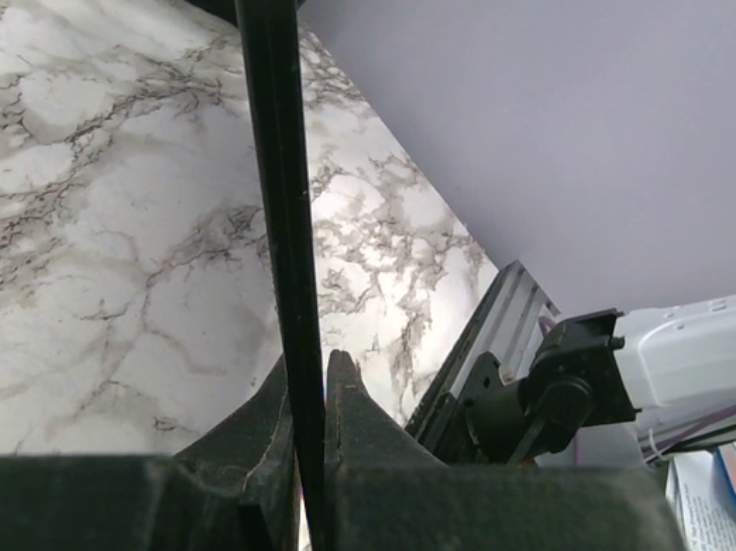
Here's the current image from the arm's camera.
The surface at column 549, row 255 is more remote from the camera than the surface at column 643, row 396 by 325 mm.
Between the surface at column 732, row 143 and the surface at column 109, row 306, the one that comes first in depth is the surface at column 109, row 306.
Checking the surface at column 4, row 135 against the surface at column 539, row 200, the one with less depth is the surface at column 4, row 135.
